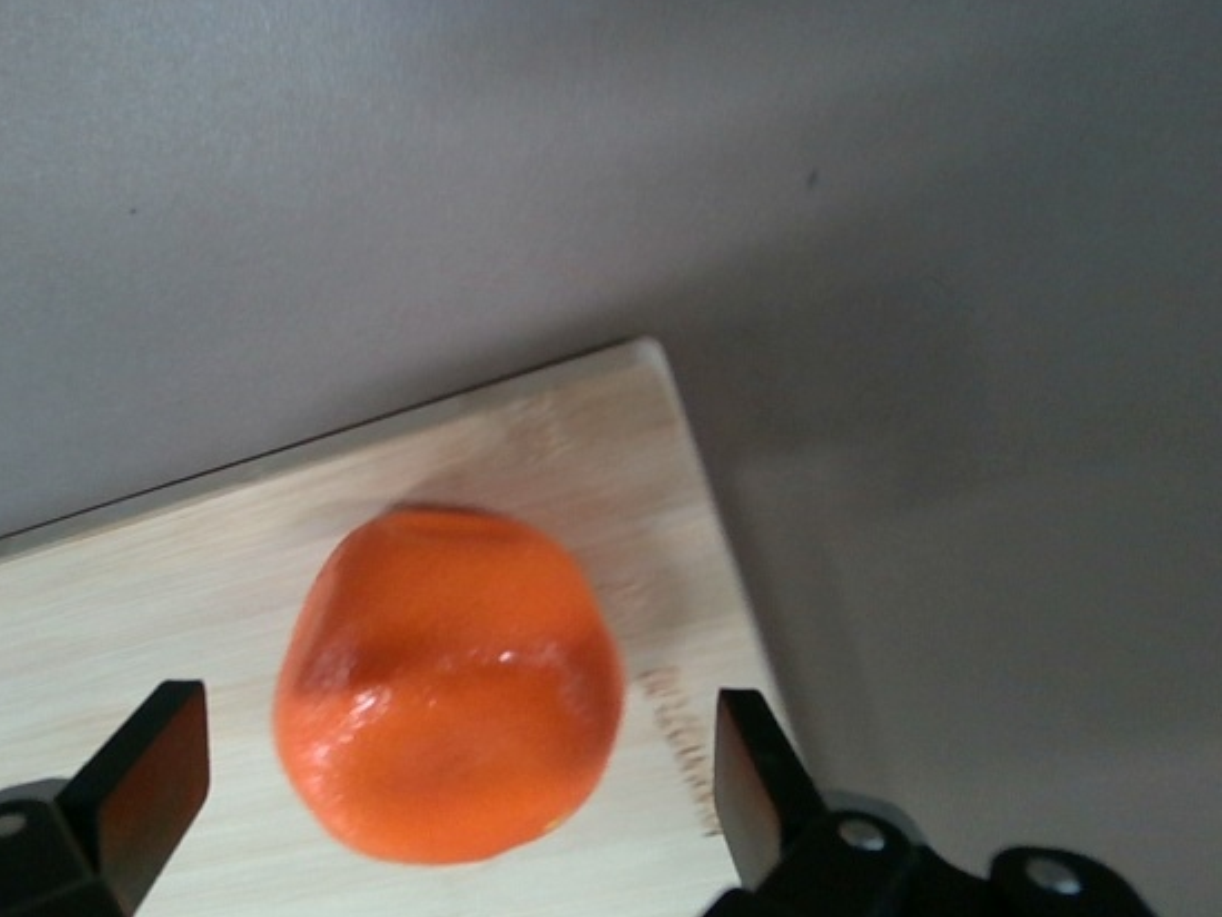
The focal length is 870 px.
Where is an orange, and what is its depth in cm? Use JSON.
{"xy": [450, 684], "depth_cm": 16.1}
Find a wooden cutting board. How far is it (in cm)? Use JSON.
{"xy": [132, 613], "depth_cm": 23.0}
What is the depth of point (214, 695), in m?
0.242
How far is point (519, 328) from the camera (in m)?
0.201
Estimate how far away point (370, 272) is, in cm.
19.8
